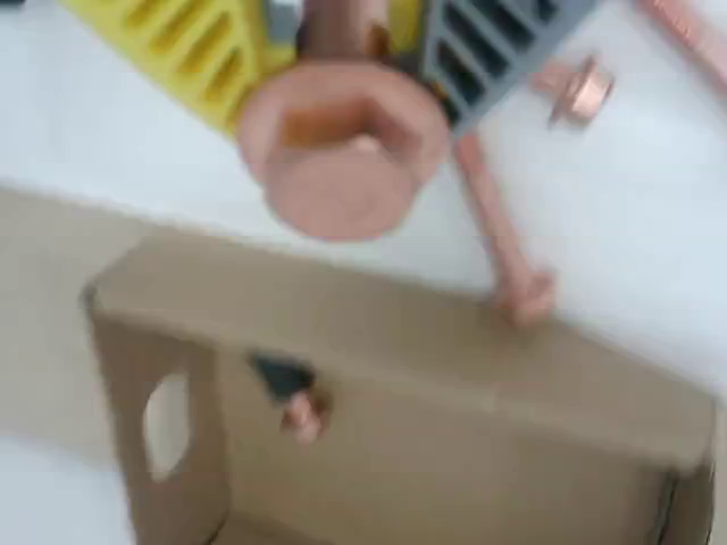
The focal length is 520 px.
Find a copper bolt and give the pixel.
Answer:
[340,147]

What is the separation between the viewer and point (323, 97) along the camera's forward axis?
0.071m

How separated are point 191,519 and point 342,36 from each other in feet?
0.835

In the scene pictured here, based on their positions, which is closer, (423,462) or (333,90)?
(333,90)

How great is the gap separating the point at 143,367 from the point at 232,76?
0.566 feet

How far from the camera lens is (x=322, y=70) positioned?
7.0 cm

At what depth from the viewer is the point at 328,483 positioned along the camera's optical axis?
27.0cm

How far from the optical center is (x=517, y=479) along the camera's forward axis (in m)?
0.241

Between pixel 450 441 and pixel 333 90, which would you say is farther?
pixel 450 441

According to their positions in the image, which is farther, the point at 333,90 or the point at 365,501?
the point at 365,501

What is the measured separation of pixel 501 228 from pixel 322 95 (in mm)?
127

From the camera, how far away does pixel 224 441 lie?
275 millimetres

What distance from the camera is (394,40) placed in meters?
0.078

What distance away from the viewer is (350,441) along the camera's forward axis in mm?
257

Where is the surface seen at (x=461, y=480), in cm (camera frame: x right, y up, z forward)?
(5.3, -10.3, 24.9)

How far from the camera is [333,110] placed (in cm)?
7.2

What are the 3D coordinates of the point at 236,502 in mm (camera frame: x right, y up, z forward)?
(-65, -134, 294)

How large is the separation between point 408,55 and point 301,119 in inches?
0.80
